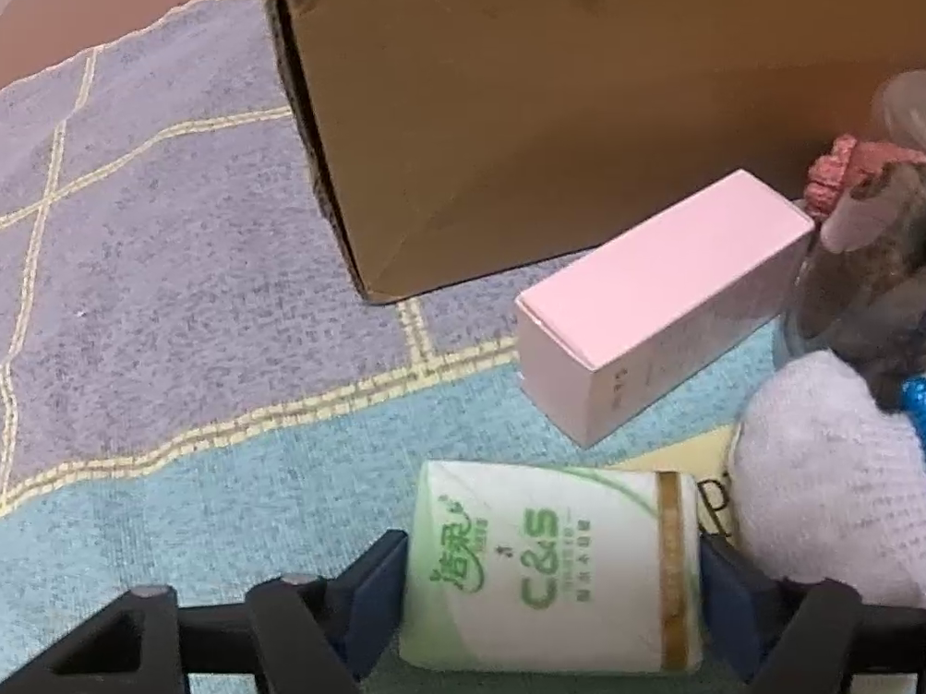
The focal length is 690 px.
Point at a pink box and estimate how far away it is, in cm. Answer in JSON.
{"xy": [632, 318], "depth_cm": 15.4}
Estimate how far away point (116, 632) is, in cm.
7.8
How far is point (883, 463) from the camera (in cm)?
13.2
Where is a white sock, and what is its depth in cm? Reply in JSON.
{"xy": [837, 494], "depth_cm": 13.3}
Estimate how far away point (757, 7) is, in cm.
14.8
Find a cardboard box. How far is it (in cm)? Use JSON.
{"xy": [494, 110], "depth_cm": 15.5}
